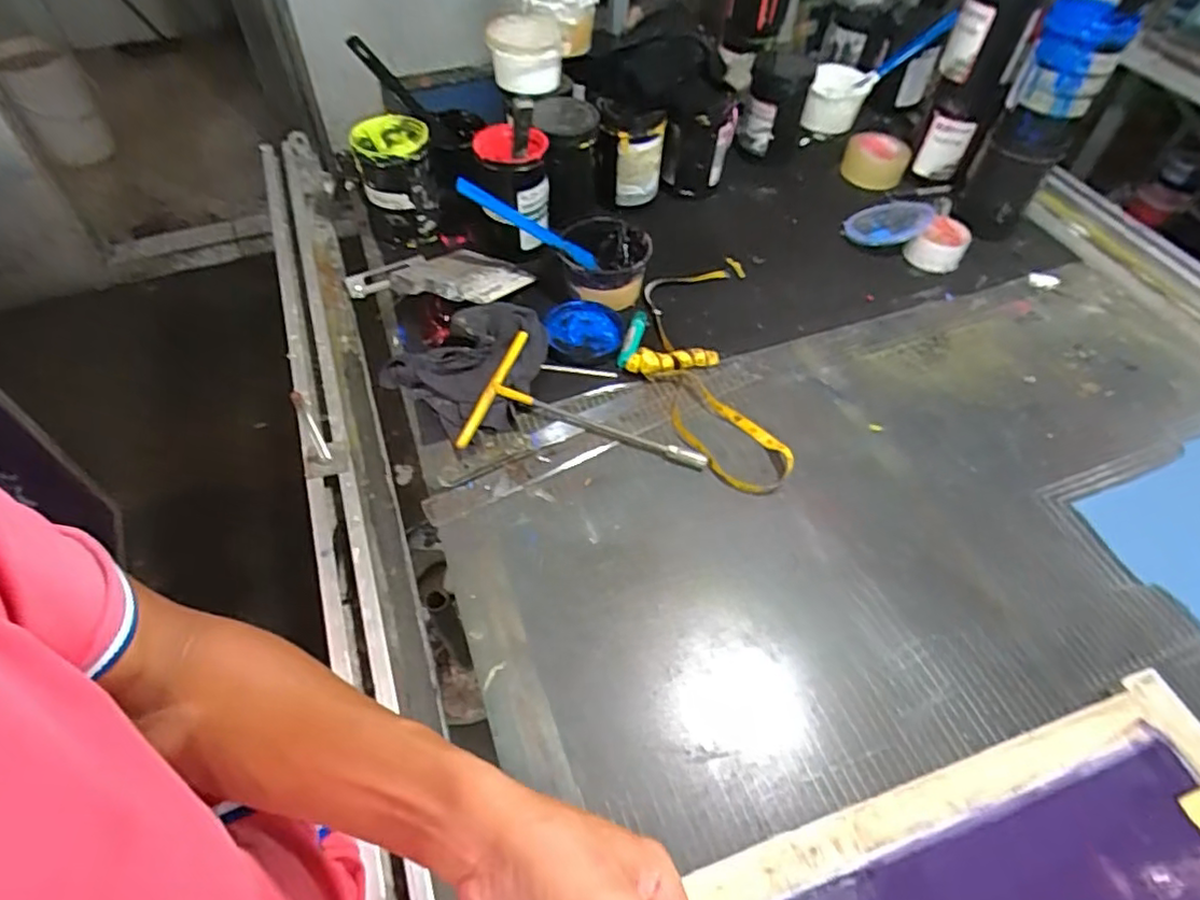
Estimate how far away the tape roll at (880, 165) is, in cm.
117.9
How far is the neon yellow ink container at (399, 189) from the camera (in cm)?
97.9
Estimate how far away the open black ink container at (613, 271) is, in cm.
96.1
